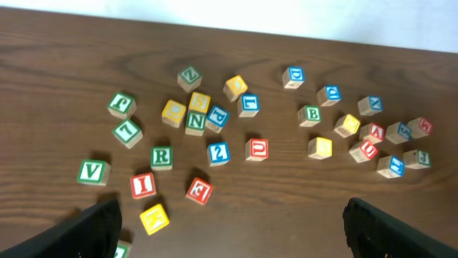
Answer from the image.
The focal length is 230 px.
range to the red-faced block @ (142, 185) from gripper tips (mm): 262
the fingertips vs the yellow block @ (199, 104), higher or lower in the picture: lower
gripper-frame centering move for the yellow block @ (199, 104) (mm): 51 left, 59 down
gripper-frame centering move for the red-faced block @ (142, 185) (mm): 123 left, 141 down
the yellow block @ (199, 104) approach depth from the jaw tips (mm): 289
